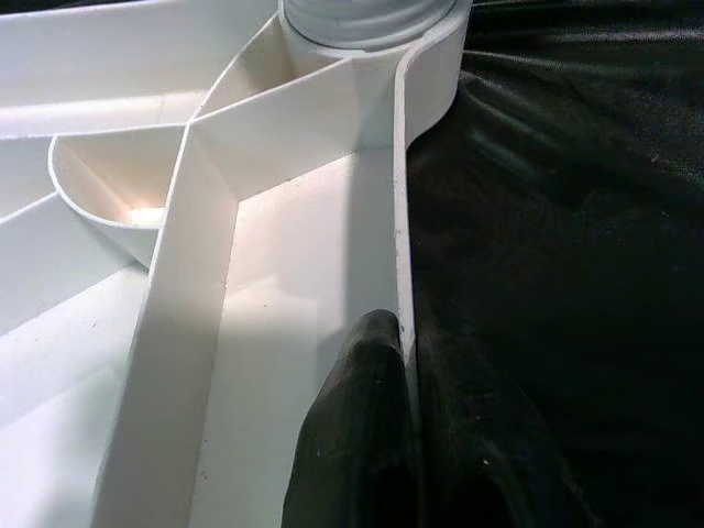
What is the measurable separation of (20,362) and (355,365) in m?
0.14

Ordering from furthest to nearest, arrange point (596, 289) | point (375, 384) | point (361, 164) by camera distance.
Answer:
point (361, 164) → point (596, 289) → point (375, 384)

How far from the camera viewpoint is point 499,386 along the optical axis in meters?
0.07

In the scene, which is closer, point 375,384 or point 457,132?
point 375,384

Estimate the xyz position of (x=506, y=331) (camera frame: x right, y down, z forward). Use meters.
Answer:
(0.039, 0.017, 0.114)

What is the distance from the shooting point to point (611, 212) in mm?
128

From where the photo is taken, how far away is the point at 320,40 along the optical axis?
0.455ft

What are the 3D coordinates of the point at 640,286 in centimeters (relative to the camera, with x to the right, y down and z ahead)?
(7.5, 0.6, 11.5)

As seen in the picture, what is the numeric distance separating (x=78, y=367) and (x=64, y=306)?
0.04m

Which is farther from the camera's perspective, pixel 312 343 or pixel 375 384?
pixel 312 343

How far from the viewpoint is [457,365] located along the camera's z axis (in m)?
0.07

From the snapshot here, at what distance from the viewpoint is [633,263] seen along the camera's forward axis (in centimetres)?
11.9

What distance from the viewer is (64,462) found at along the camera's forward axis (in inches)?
5.11

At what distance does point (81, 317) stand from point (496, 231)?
5.69 inches

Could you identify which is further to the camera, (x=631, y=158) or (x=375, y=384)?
(x=631, y=158)

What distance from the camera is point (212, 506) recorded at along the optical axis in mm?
110

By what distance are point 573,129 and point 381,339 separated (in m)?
0.11

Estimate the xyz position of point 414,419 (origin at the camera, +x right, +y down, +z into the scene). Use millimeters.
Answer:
(10, 26, 73)

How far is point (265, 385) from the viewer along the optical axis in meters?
0.13

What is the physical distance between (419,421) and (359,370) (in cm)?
1.5

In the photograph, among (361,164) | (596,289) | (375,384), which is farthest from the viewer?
(361,164)

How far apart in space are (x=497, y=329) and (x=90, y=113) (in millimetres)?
217

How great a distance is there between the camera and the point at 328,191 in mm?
159
